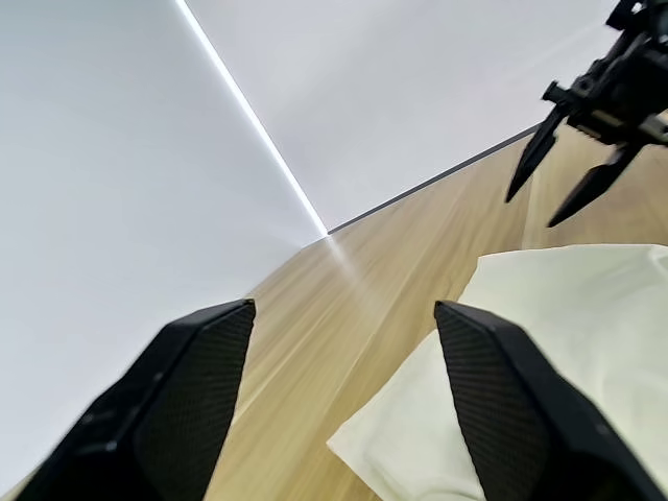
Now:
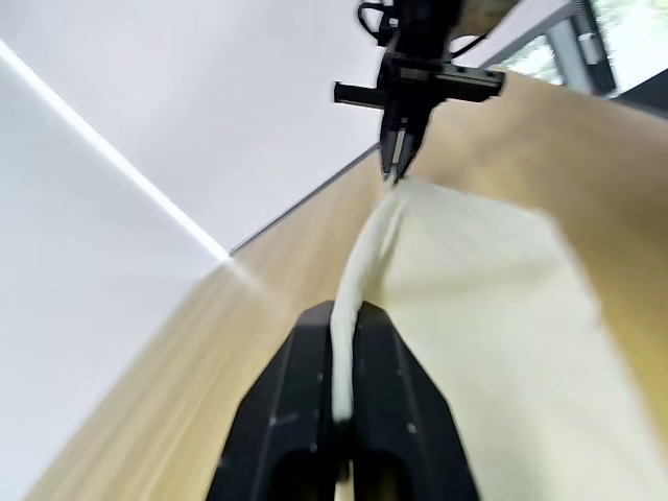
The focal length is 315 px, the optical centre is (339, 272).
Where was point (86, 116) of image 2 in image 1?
[236, 76]
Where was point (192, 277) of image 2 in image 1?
[294, 245]
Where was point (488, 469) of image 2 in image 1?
out of view
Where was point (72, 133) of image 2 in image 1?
[222, 90]
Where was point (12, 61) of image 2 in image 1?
[183, 14]
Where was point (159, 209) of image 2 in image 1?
[279, 174]
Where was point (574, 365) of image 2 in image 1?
out of view
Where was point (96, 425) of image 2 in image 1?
hidden
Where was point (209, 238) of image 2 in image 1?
[316, 211]
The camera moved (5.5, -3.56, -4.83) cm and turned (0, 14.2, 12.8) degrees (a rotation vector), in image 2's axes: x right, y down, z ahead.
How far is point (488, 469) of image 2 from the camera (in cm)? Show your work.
Same point in image 1: out of view, so can't triangulate
Depth ≈ 13.1 cm
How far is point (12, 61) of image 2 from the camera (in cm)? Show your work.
Same point in image 1: (183, 14)
Lens distortion: too large to triangulate
Depth ≈ 69.3 cm
